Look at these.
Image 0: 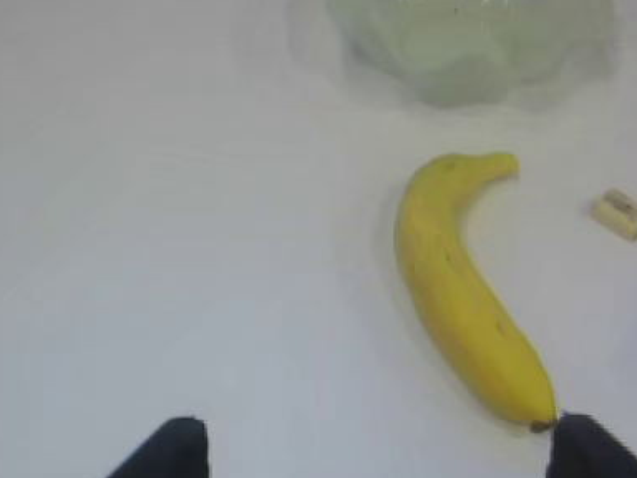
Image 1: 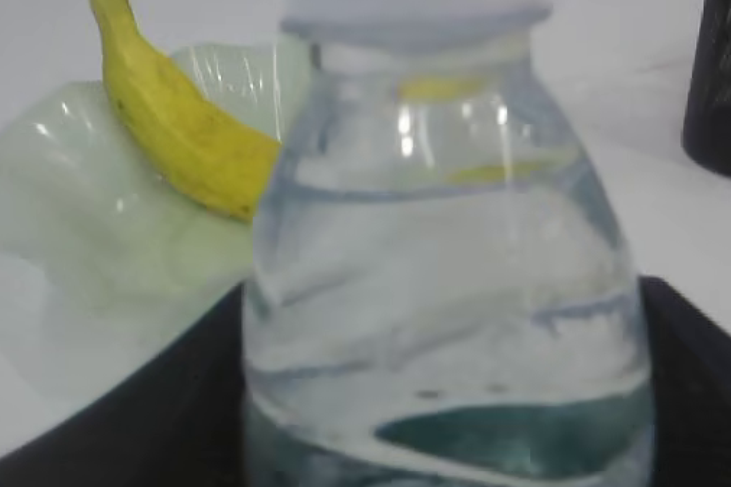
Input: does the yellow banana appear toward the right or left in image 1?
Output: left
